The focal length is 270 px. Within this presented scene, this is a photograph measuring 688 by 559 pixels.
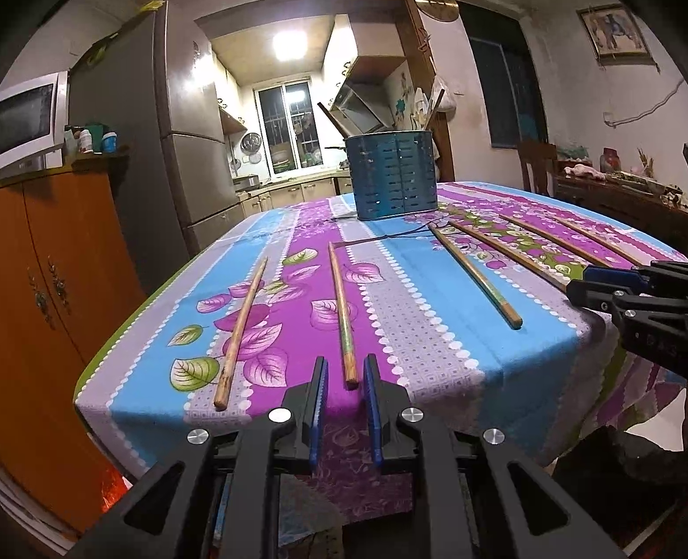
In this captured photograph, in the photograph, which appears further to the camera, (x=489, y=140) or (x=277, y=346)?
(x=489, y=140)

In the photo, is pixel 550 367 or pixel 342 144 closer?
pixel 550 367

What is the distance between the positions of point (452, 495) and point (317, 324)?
14.9 cm

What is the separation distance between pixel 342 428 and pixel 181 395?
100 mm

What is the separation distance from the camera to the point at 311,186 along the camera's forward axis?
3126mm

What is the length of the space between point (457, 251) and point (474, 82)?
1908 mm

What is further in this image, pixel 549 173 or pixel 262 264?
pixel 549 173

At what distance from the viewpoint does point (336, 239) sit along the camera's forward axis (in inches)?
14.56

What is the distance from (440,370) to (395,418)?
0.059 m

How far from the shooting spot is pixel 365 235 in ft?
1.188

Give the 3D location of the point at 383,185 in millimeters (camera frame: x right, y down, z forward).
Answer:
(64, -152, 417)

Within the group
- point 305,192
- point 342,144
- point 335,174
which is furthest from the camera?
point 342,144

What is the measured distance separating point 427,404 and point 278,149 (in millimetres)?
3860

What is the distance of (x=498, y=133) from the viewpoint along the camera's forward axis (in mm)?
1557

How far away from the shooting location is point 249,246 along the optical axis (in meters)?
0.431

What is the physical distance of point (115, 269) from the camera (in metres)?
0.666

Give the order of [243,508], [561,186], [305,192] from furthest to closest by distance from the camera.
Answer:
[305,192] → [561,186] → [243,508]

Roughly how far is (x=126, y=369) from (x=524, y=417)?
0.294 m

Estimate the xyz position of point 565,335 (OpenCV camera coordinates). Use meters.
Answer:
(0.133, 0.032, 0.119)

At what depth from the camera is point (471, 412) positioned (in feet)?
0.385

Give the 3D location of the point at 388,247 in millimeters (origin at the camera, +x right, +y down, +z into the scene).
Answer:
(50, -36, 305)

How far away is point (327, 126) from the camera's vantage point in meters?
3.322

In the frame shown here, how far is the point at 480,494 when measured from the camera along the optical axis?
45mm
